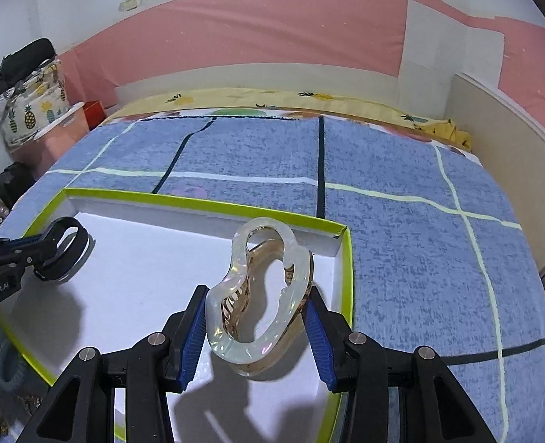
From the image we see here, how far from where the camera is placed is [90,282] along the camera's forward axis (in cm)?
14.5

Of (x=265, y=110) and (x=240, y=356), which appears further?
(x=265, y=110)

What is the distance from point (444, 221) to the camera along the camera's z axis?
0.646ft

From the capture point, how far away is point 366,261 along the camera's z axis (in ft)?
0.548

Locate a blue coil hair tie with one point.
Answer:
(11, 365)

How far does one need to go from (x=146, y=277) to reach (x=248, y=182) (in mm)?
125

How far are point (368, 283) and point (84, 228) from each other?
0.235 meters

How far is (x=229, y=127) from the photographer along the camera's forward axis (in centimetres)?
30.1

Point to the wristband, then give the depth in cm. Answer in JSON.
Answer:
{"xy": [74, 243], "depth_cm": 15.1}

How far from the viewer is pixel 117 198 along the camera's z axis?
0.178 metres

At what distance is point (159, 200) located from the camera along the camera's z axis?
17.0cm

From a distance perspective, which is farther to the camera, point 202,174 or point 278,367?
point 202,174

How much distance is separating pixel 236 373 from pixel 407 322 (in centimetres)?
11.3

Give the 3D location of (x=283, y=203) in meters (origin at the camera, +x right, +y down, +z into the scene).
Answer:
(0.010, -0.016, 0.208)

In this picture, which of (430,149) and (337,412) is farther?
(430,149)

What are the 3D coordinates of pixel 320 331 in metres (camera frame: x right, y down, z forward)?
(0.019, 0.042, 0.085)

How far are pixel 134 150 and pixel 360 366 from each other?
336 millimetres

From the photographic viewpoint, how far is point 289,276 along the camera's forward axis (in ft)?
0.393

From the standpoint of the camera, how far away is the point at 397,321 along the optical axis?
0.134m
